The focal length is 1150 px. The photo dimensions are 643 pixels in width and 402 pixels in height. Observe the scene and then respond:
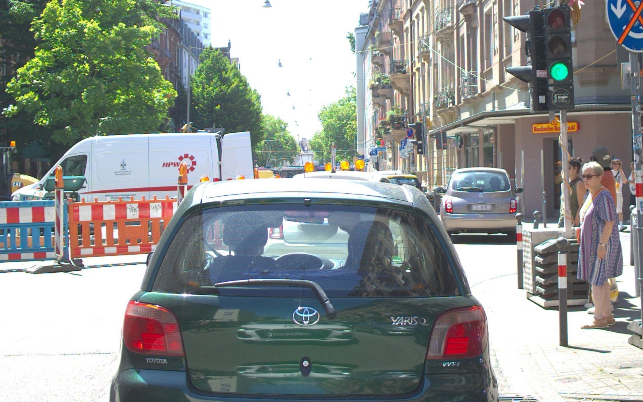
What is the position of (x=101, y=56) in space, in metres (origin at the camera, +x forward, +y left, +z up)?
(40.25, 7.64, 4.89)

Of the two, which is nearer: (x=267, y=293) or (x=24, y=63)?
(x=267, y=293)

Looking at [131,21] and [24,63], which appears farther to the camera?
[24,63]

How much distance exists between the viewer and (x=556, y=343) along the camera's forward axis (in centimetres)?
1039

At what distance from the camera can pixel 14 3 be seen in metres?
45.1

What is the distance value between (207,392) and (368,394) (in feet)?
2.03

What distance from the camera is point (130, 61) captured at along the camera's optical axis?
41.0 metres

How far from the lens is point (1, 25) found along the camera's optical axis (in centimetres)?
4310

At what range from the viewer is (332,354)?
4.41 m

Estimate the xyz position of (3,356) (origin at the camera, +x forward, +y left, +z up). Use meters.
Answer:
(9.82, 2.70, -1.36)

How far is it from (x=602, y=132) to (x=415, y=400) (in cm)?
2942

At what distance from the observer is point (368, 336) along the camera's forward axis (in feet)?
14.6

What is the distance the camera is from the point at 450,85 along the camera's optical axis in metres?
56.1

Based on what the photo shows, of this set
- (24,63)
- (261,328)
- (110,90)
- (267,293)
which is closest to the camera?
(261,328)

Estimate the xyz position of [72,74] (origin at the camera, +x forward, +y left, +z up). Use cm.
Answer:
(3860, 829, 410)

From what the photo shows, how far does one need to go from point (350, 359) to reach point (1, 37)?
47371 mm

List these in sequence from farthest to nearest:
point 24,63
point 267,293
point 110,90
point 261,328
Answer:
point 24,63
point 110,90
point 267,293
point 261,328

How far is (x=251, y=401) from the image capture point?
4422 millimetres

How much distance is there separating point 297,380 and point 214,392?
1.07 ft

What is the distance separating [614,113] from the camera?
107ft

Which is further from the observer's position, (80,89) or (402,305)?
(80,89)

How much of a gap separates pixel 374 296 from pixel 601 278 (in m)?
6.81

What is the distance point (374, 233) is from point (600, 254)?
592 cm
